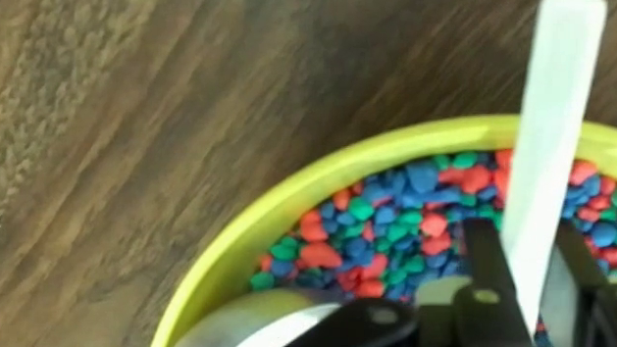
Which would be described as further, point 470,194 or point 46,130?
point 46,130

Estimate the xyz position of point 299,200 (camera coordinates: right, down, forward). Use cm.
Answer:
(-0.2, 0.6, 17.1)

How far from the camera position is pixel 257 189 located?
0.230 m

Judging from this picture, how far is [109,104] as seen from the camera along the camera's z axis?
228 millimetres

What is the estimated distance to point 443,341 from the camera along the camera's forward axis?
0.395ft

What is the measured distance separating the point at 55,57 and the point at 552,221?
155 millimetres

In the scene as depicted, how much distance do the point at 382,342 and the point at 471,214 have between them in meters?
0.081

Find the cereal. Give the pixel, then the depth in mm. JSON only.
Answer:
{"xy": [398, 226], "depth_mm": 195}

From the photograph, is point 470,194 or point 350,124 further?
point 350,124

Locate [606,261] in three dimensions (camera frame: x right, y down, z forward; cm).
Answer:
(7.7, 2.3, 18.0)

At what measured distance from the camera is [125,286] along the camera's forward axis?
0.245 metres

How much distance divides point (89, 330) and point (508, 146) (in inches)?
6.20

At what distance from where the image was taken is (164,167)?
23.1 cm

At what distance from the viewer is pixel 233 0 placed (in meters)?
0.214

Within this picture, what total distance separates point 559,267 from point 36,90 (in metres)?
0.164

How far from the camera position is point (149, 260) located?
24.1 centimetres

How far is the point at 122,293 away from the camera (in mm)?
246

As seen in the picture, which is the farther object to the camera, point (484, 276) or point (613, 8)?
point (613, 8)

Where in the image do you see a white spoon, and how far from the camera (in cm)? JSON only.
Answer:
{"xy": [554, 99], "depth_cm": 13.8}
